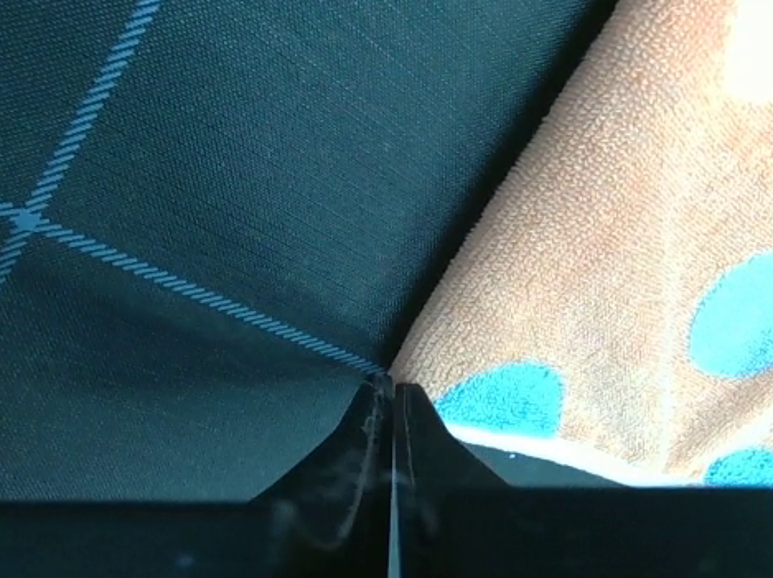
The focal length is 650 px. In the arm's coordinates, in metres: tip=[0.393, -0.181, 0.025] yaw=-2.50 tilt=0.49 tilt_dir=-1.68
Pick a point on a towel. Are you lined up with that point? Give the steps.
Towel: pixel (674, 303)
Where the gripper would land: (376, 363)
Error right in the image ≈ 0.082 m
Error up in the image ≈ 0.006 m
Image right, in the arm's axes = (cos(yaw), sin(yaw)) = (cos(-2.50), sin(-2.50)) = (-0.801, -0.598)
Image up, in the arm's axes = (-sin(yaw), cos(yaw)) = (0.598, -0.801)
Move = error right × image right + error up × image up = 0.082 × (-0.801, -0.598) + 0.006 × (0.598, -0.801) = (-0.062, -0.054) m
Target = tip + move = (0.393, -0.181) + (-0.062, -0.054) = (0.331, -0.235) m
Length of the move = √((-0.062)² + (-0.054)²) = 0.082 m
Lined up (within 0.02 m)? 0.082 ≥ 0.02, so no
